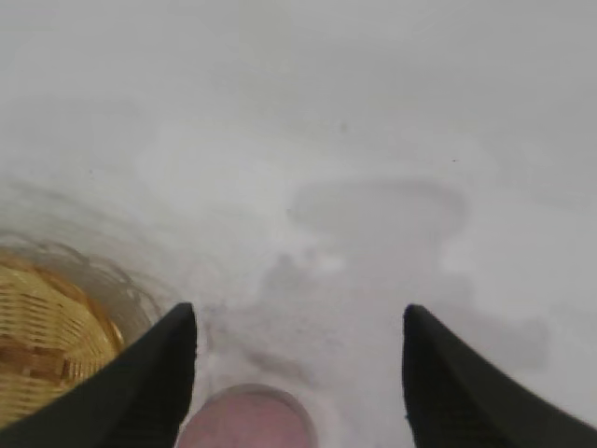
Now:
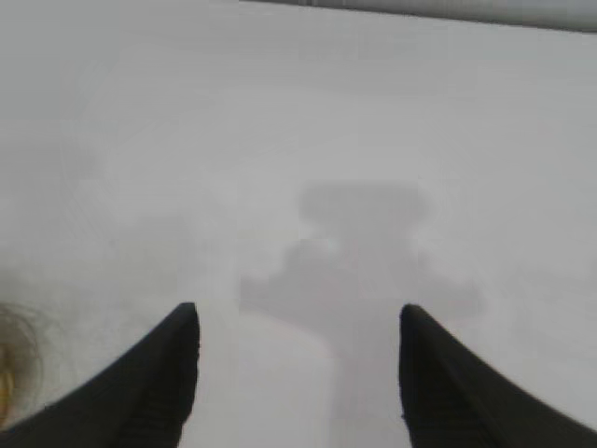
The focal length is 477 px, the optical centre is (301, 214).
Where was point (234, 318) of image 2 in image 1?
hidden
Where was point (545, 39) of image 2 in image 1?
out of view
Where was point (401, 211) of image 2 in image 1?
out of view
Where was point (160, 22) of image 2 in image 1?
out of view
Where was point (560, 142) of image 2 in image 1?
out of view
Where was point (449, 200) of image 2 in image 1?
out of view
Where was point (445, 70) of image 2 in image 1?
out of view
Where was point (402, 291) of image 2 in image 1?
out of view
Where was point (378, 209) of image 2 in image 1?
out of view
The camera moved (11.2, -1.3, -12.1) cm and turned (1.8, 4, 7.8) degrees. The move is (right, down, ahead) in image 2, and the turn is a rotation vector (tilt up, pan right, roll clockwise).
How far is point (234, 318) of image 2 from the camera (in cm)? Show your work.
Same point in image 1: hidden, so can't triangulate
Estimated depth ≈ 38.1 cm
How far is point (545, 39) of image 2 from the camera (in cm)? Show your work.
Same point in image 1: out of view, so can't triangulate
Estimated depth ≈ 38.6 cm
